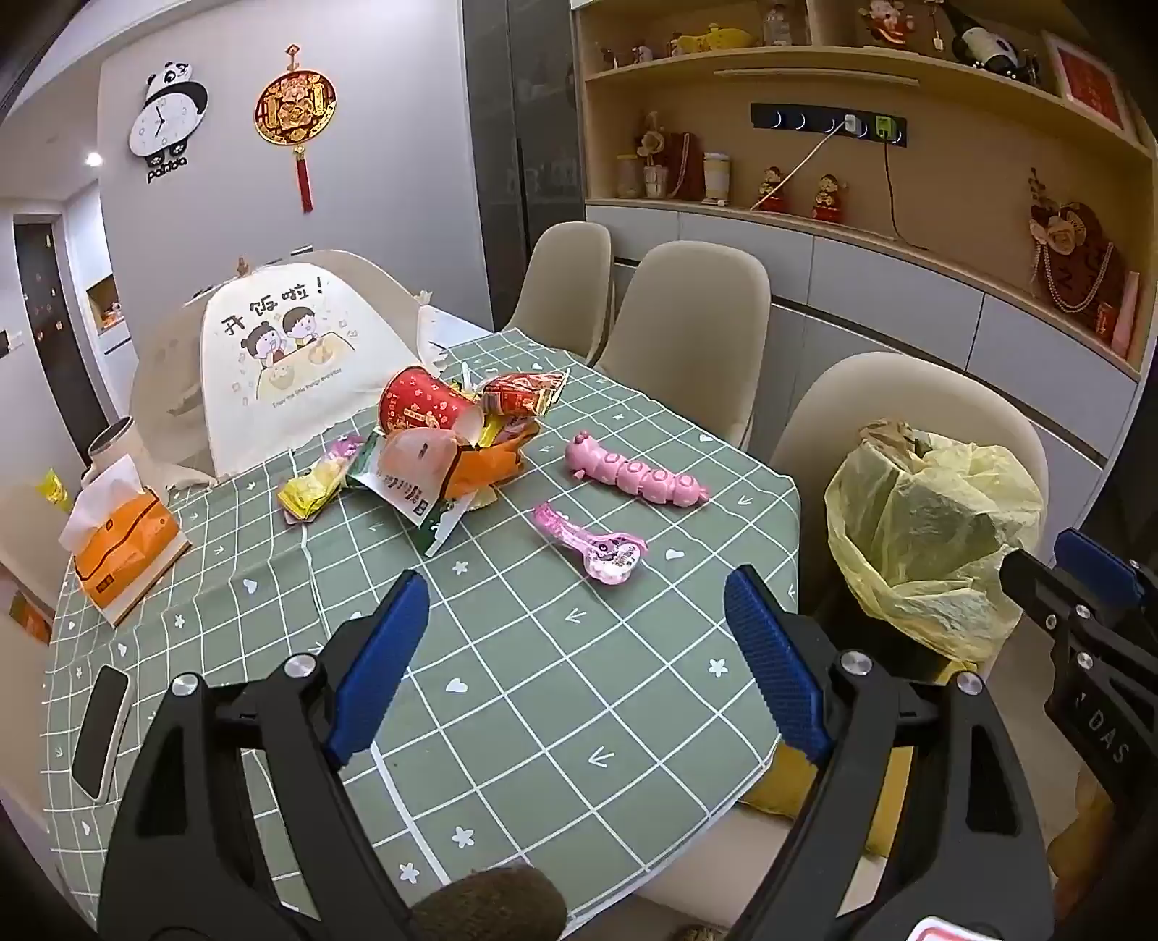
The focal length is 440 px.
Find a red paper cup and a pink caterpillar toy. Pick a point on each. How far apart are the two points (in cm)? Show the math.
Red paper cup: at (416, 399), depth ≈ 37.7 cm
Pink caterpillar toy: at (657, 485), depth ≈ 39.4 cm
Gap in the image plane ≈ 22.9 cm
Depth gap = 39.4 - 37.7 = 1.7 cm
Straight-line distance = √(gap in the image plane² + depth gap²) = √(22.9² + 1.7²) = 23.0 cm
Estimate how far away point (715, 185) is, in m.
1.16
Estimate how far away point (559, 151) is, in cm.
134.0
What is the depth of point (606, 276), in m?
1.28
